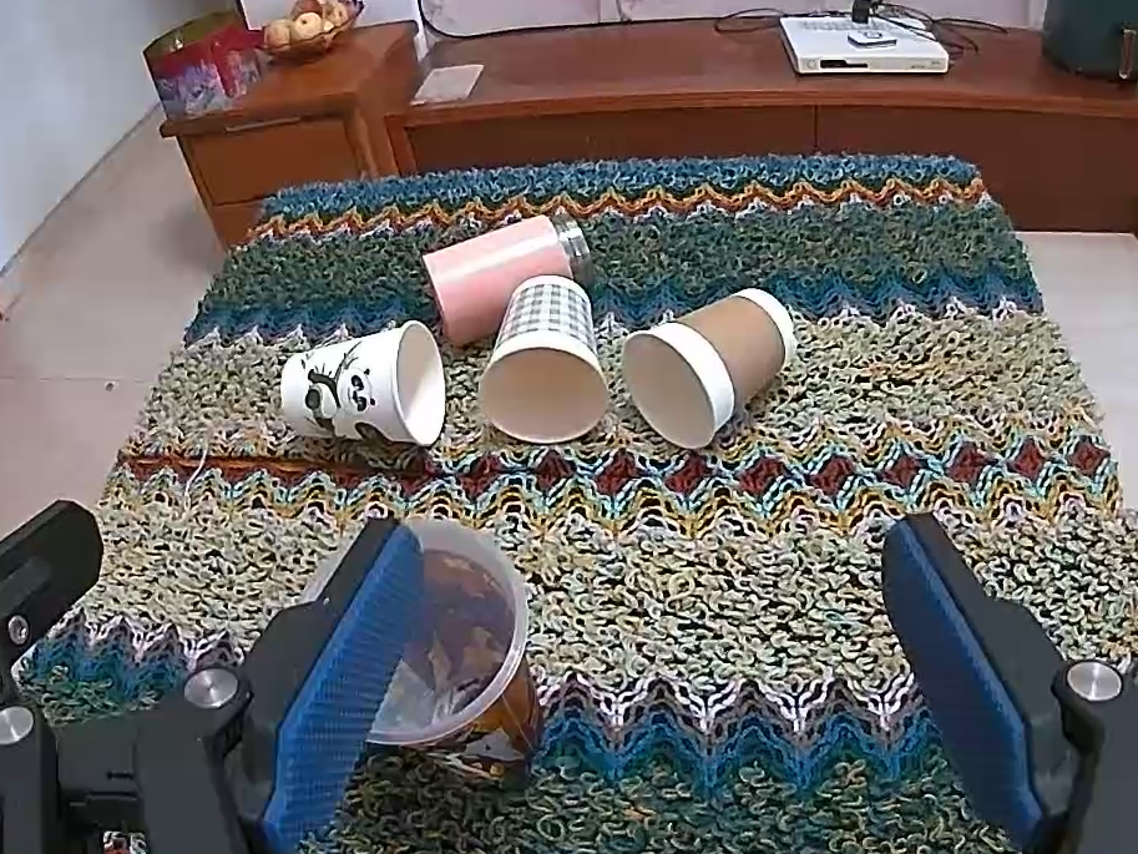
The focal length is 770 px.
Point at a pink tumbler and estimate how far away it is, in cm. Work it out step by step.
Pixel: (473, 279)
Edge pixels: (438, 302), (587, 248)
Size in pixels = sqrt((587 - 438)^2 + (302 - 248)^2) = 158 px
Physical size ≈ 10.5 cm
Depth = focal length * physical size / size in pixels = 770 * 10.5 / 158 = 51.2 cm
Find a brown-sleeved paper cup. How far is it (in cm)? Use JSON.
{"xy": [694, 369], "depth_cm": 39.8}
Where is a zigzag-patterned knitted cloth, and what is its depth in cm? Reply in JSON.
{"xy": [737, 853], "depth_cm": 27.1}
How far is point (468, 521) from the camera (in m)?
0.416
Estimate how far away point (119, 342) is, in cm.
156.9
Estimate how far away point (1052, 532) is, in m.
0.375
